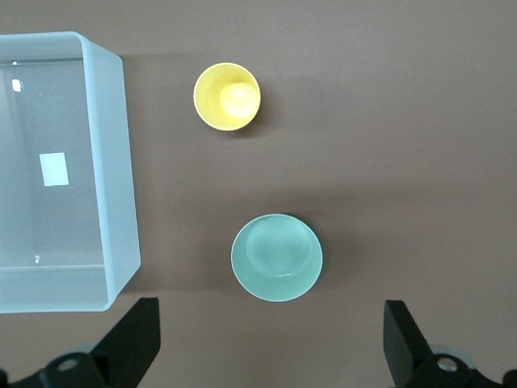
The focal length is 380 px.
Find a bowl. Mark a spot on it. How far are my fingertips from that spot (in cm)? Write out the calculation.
Where the fingertips would meet: at (273, 305), depth ≈ 16.4 cm
Bowl: at (277, 257), depth ≈ 53.7 cm
Forward = object depth − fingertip depth = 53.7 − 16.4 = 37.3 cm
Right of the fingertips ≈ -1.8 cm
Down from the fingertips ≈ 7.2 cm
Total distance = √(forward² + right² + down²) = √(37.3² + (-1.8)² + 7.2²) = 38.0 cm
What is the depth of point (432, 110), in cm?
50.6
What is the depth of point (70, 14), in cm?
49.7
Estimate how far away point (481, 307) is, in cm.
54.6
